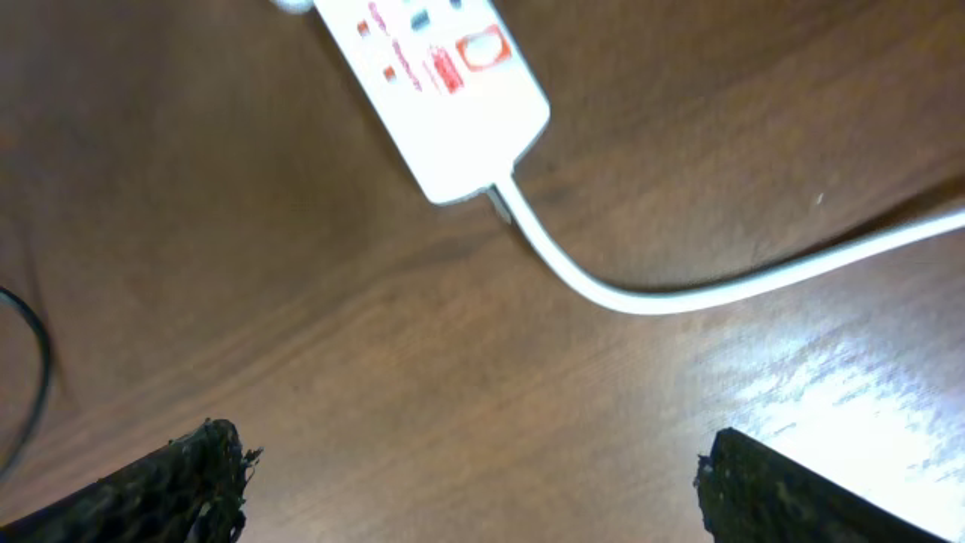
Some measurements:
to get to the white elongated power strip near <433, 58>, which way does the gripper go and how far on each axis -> The fingertips need to go 2.0 cm to the left, 6.7 cm up and 15.3 cm forward.
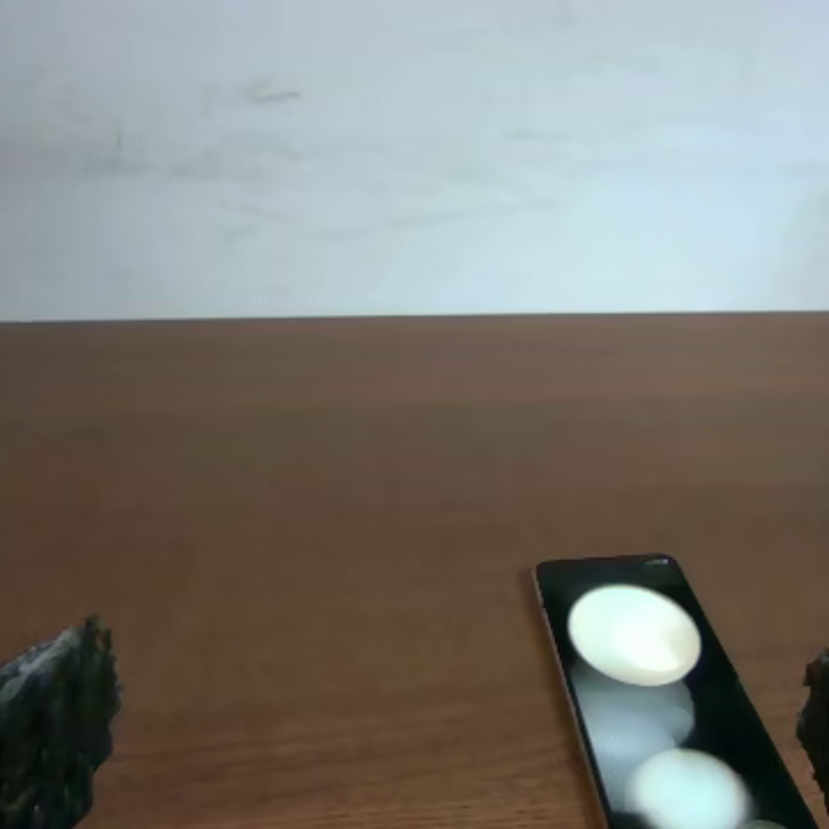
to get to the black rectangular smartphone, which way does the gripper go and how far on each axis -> The fingertips need to go 7.2 cm to the right, 16.0 cm down and 13.4 cm forward.
